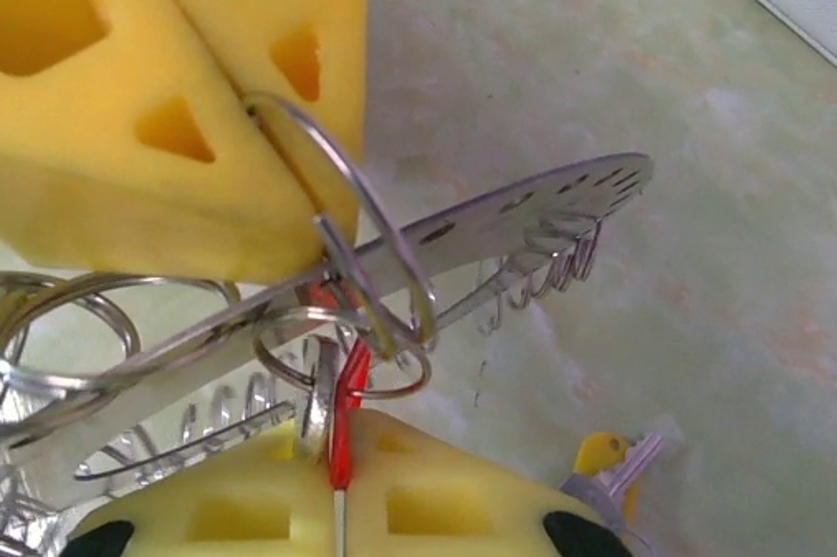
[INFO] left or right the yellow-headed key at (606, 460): Right.
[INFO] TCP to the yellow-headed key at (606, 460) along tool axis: 0.10 m.
